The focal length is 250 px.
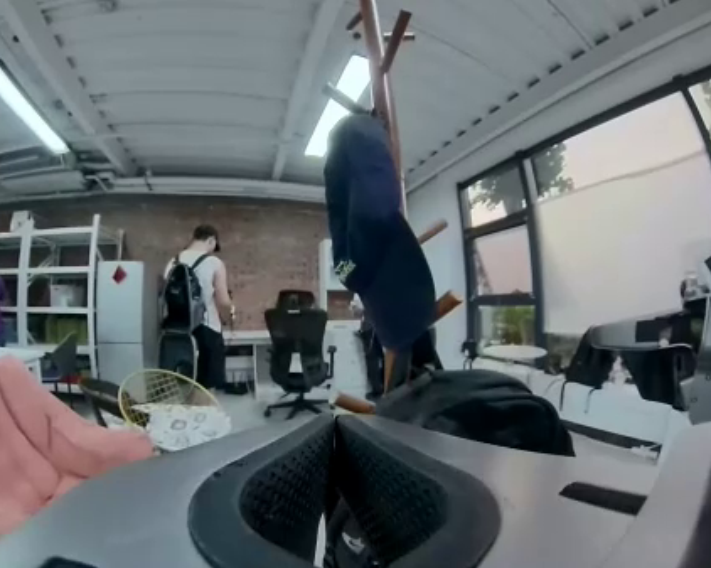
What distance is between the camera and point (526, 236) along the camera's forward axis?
7.807 feet

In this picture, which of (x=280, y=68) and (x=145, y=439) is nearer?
(x=145, y=439)

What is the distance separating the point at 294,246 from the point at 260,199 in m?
0.783

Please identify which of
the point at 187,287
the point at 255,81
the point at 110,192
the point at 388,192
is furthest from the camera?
the point at 110,192

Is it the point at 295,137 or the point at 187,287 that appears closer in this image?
the point at 187,287

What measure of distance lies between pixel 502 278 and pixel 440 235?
38.30 inches

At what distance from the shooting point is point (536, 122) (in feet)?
6.371

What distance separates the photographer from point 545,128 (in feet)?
6.242

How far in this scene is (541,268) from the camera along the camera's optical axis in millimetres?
2222

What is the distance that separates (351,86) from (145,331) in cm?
283.0

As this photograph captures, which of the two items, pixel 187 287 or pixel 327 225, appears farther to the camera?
pixel 327 225

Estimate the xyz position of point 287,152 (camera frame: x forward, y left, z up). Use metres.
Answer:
(2.721, 0.767, 1.540)

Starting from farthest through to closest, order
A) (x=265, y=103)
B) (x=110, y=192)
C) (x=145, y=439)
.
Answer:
(x=110, y=192), (x=265, y=103), (x=145, y=439)

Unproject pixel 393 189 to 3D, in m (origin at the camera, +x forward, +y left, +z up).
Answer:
(0.240, -0.037, 0.091)

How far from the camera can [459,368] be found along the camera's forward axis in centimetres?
283.1

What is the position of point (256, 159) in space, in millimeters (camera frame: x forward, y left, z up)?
(2799, 1171, 1536)

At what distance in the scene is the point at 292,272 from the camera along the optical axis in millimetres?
3287

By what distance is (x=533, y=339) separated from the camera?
7.527 ft

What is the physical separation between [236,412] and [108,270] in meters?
1.908

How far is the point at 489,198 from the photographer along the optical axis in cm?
276.2

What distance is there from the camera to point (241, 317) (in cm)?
297.0

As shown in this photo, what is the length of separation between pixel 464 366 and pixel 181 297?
9.278 ft

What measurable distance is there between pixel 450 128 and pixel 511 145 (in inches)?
25.73
